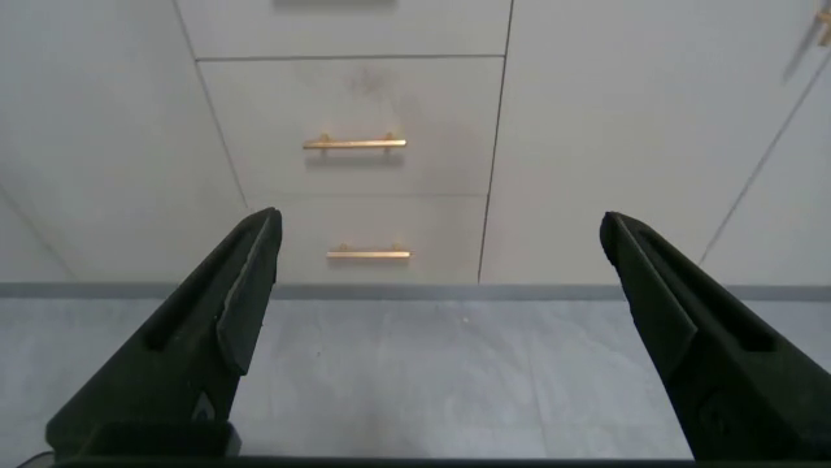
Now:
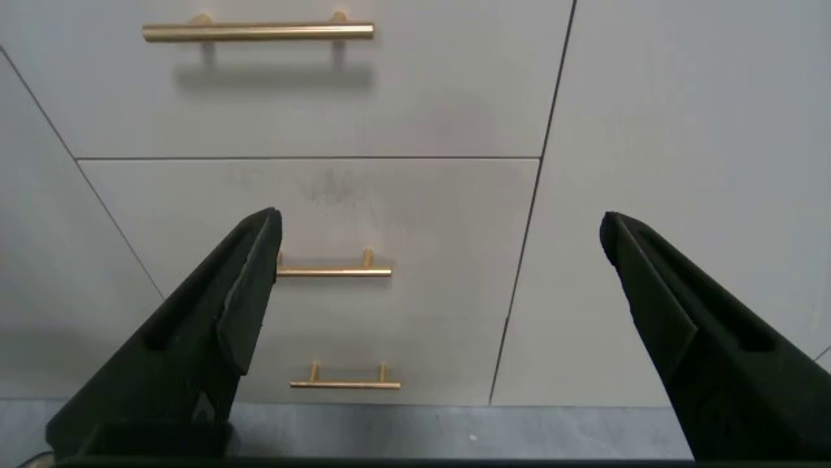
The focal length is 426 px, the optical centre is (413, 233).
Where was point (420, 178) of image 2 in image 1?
[422, 71]
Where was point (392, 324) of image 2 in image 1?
[403, 199]
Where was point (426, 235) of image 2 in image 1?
[427, 117]
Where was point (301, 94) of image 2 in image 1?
[353, 12]
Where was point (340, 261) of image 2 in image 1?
[369, 141]
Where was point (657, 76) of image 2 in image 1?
out of view
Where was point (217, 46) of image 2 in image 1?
out of view
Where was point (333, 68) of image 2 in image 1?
out of view
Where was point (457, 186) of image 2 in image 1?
[446, 76]
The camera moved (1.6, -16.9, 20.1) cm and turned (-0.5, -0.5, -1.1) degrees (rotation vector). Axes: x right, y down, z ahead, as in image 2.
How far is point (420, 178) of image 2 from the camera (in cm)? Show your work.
Match in image 1: (422, 71)
Lens distortion: small
Corrected for the turn = (422, 71) rotated by (0.5, 0.5, 1.1) degrees = (429, 67)
Disparity in y = 67 − 178 = -111 px
Pixels from centre = 67 − 233 = -166 px
Depth = (focal length × move down − pixels from centre × move ahead) / disparity = (426 × (-16.9) − (-166) × 20.1) / (-111) = (-7199.4 − (-3336.6)) / (-111) = -3862.8 / (-111) = 34.8 cm
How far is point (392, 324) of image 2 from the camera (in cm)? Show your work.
Match in image 1: (403, 199)
Lens distortion: small
Corrected for the turn = (403, 199) rotated by (0.5, 0.5, 1.1) degrees = (407, 195)
Disparity in y = 195 − 324 = -129 px
Pixels from centre = 195 − 233 = -38 px
Depth = (focal length × move down − pixels from centre × move ahead) / disparity = (426 × (-16.9) − (-38) × 20.1) / (-129) = (-7199.4 − (-763.8)) / (-129) = -6435.6 / (-129) = 49.9 cm
